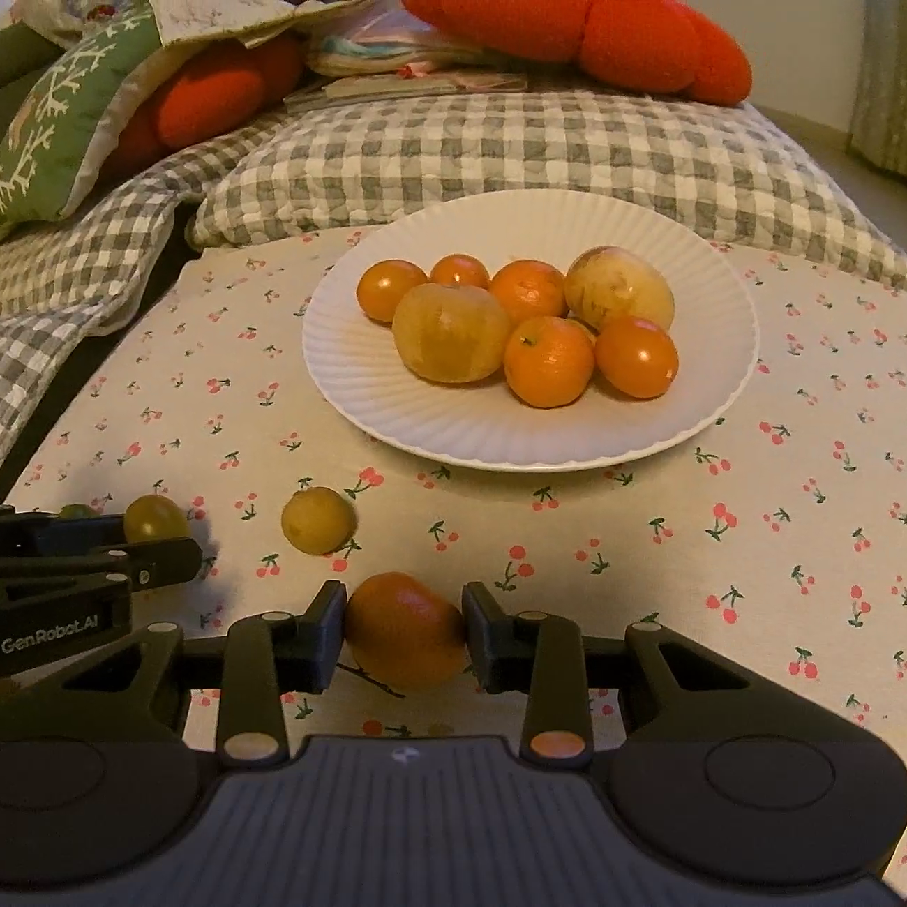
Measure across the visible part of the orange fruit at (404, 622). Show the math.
Actual size ~ 3.2 cm
Edge pixels: (401, 573), (409, 691)
Size in pixels = sqrt((409 - 401)**2 + (691 - 573)**2) = 118 px
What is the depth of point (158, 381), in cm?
30.9
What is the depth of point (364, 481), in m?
0.228
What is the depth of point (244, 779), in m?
0.049
